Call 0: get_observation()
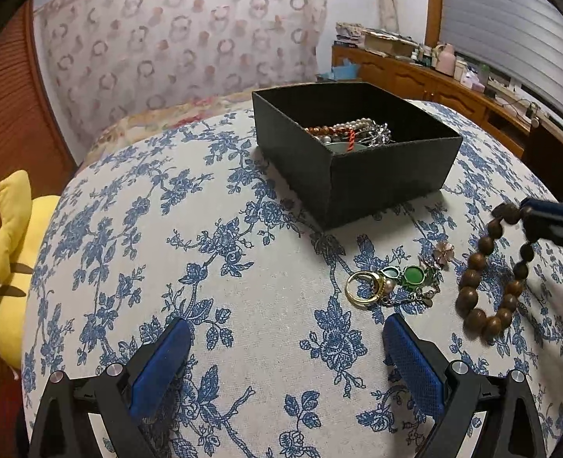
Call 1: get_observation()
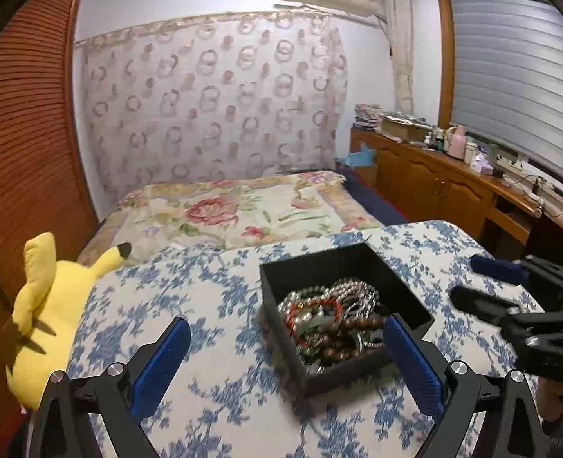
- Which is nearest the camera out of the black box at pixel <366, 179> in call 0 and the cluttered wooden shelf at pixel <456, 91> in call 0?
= black box
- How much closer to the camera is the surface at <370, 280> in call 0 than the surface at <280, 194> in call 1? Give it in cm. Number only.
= 111.2
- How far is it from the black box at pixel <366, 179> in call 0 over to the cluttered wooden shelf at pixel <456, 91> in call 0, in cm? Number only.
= 144.1
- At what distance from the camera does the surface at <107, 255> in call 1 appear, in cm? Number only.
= 52.2
